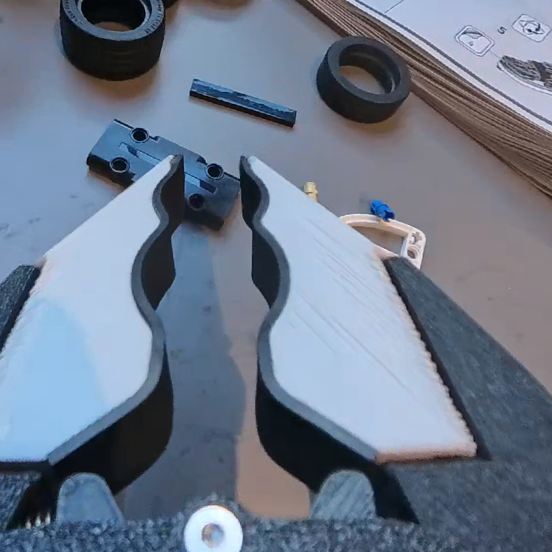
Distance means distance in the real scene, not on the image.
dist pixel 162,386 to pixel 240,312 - 10.7 cm.
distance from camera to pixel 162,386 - 7.4 cm.
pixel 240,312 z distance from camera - 18.1 cm.
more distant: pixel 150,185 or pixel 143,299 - Pixel 150,185.
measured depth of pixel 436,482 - 6.7 cm.
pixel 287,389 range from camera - 7.5 cm.
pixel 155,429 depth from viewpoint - 7.3 cm.
